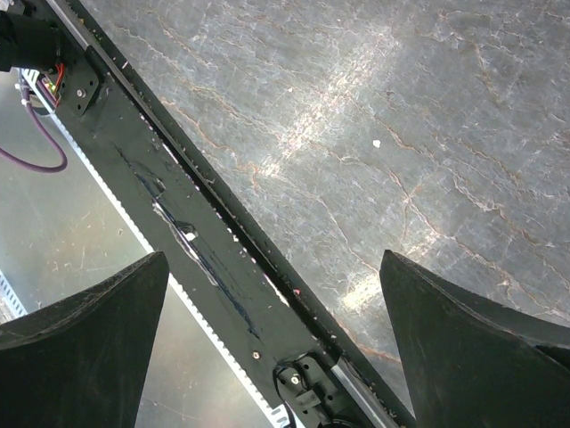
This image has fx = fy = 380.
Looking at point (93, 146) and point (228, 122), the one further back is point (93, 146).
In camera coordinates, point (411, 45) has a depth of 31.6 cm.
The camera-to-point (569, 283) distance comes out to 29.9 cm.
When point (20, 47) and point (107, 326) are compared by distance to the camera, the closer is point (107, 326).
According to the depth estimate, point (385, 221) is 35.4 cm from the camera.
